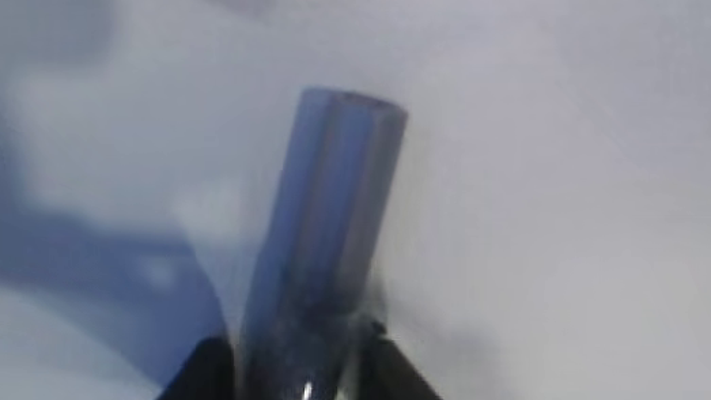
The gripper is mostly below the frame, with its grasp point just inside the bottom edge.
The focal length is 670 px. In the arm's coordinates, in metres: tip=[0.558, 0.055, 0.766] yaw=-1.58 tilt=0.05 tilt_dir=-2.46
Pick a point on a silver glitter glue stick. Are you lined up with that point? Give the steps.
Silver glitter glue stick: at (317, 304)
Spot straight below the gripper: (295, 388)
Offset right in the image ≈ 0.003 m
Offset up in the image ≈ 0.023 m
Image right, in the arm's axes = (cos(yaw), sin(yaw)) = (cos(-1.58), sin(-1.58)) = (-0.009, -1.000)
Image up, in the arm's axes = (-sin(yaw), cos(yaw)) = (1.000, -0.009)
Move = offset right × image right + offset up × image up = 0.003 × (-0.009, -1.000) + 0.023 × (1.000, -0.009) = (0.023, -0.003) m
Goal = tip + move = (0.558, 0.055) + (0.023, -0.003) = (0.581, 0.052) m
Distance to move = √(0.023² + (-0.003)²) = 0.023 m
Lined up (within 0.02 m)? 0.023 ≥ 0.02, so no
